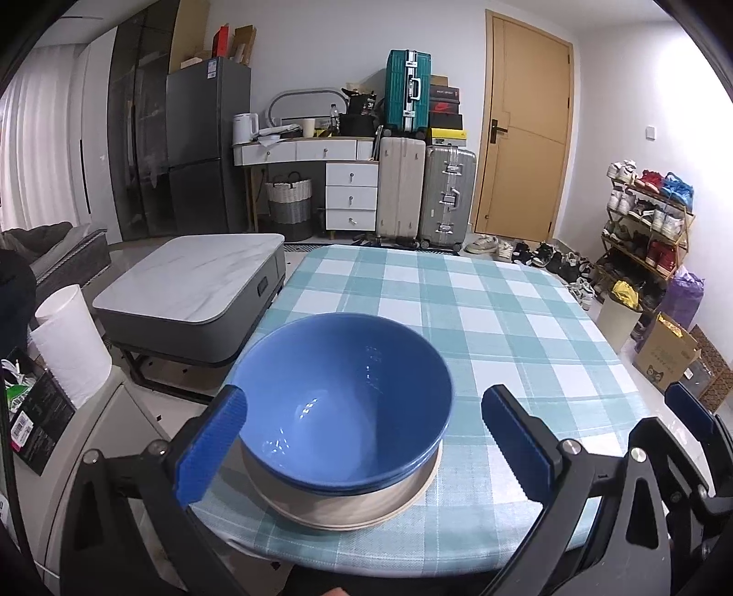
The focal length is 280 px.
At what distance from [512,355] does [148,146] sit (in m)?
2.62

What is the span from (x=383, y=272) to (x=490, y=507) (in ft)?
1.65

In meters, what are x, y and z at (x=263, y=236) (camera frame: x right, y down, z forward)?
(-0.394, -0.267, 1.033)

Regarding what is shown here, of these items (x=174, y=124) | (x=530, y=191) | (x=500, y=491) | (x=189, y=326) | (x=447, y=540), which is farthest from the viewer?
(x=530, y=191)

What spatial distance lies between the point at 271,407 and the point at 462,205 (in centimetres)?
186.4

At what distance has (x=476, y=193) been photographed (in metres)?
2.17

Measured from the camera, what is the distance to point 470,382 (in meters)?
0.36

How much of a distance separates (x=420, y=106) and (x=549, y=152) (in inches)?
54.94

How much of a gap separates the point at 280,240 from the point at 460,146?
144.8 cm

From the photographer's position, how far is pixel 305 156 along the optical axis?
1.61 metres

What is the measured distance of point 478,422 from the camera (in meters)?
0.30

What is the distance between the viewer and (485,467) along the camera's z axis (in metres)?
0.25

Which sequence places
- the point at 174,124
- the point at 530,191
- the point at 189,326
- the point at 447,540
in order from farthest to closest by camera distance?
the point at 530,191 → the point at 174,124 → the point at 189,326 → the point at 447,540

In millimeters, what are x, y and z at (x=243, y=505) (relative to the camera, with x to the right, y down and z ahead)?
(-117, 194, 203)

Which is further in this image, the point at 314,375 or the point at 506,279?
the point at 506,279

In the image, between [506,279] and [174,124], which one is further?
[174,124]

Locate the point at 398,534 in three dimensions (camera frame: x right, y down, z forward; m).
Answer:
(0.031, 0.210, 0.193)

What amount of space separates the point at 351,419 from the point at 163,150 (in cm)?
238.7

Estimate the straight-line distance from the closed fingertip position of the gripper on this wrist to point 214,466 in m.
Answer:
0.08

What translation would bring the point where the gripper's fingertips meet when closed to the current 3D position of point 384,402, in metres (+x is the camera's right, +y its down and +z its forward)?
(0.018, 0.054, 0.117)

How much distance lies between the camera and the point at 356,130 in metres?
1.56

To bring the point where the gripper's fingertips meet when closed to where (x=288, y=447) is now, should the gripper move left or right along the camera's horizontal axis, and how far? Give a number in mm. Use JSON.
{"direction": "left", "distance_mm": 62}

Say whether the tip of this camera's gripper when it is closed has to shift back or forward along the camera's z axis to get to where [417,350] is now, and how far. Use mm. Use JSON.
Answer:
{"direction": "forward", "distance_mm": 109}

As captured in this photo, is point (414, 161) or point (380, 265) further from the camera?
point (414, 161)

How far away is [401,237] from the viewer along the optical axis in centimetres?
191.9

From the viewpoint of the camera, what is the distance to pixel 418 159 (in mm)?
1608

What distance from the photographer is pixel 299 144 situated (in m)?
1.57
